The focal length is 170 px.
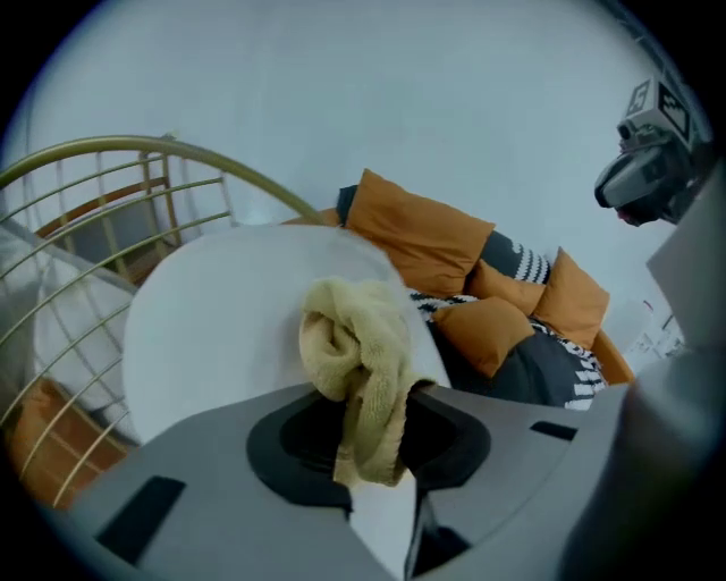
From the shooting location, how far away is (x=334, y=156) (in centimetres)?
66.5

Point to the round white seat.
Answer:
(204,340)

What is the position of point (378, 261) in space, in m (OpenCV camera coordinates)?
(0.016, -0.029, 0.169)

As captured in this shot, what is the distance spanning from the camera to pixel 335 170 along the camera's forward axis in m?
0.704

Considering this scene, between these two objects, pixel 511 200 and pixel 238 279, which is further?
pixel 511 200

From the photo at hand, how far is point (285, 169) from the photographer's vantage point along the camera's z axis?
2.413ft

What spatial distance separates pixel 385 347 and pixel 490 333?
1.128 ft

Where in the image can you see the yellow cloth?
[357,340]

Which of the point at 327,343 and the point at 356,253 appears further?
the point at 356,253

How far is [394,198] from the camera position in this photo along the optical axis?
0.540 m

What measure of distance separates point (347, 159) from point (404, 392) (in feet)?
2.888

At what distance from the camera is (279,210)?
0.870 meters

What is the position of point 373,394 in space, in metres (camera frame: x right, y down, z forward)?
(0.005, 0.049, 0.074)

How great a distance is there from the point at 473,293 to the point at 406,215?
39.6 centimetres

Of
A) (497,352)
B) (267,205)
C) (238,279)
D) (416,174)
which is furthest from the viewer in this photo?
(267,205)

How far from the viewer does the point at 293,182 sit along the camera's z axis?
76.7cm

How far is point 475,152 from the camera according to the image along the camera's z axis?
533 millimetres

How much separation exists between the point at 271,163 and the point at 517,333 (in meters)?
1.260

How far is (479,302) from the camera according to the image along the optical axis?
15.01 inches
